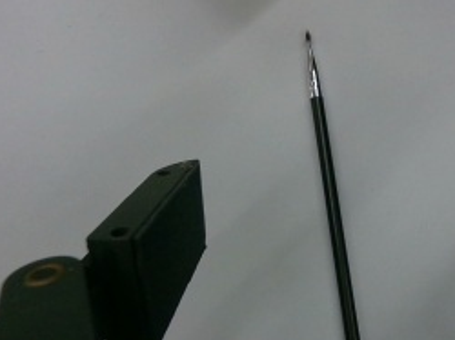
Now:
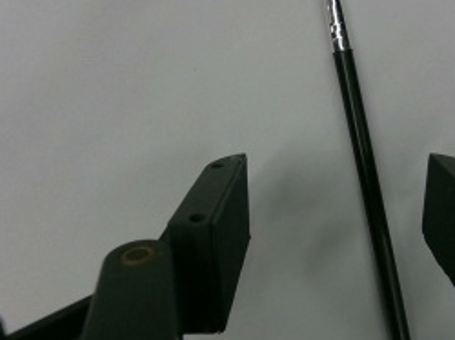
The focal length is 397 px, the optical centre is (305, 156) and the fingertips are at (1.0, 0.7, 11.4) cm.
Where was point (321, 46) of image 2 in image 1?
[303, 95]
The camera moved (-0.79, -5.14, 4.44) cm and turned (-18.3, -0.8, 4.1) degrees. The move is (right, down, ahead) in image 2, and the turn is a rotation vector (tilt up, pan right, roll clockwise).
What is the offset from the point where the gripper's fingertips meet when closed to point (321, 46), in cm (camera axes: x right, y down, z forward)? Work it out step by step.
Same point in image 1: (303, 95)
Lens distortion: small
With the camera's turn undone = (303, 95) rotated by (18.3, 0.8, -4.1) degrees = (299, -46)
Shift in y = -46 - 46 = -92 px
Pixels from centre = -46 - 156 = -202 px
Depth = (focal length × move down - pixels from centre × move ahead) / shift = (397 × (-5.14) - (-202) × 4.44) / (-92) = (-2040.58 - (-896.88)) / (-92) = -1143.7 / (-92) = 12.4 cm
Right of the camera = (x - centre x) × depth / focal length = (321 - 305) × 12.4 / 397 = 0.5 cm
Down from the camera = (y - centre y) × depth / focal length = (46 - 156) × 12.4 / 397 = -3.4 cm
Offset = (right, down, depth) - fingertips = (0.5, -3.4, 12.4) - (1.0, 0.7, 11.4) = (-0.5, -4.1, 1.0) cm
Between the fingers? no
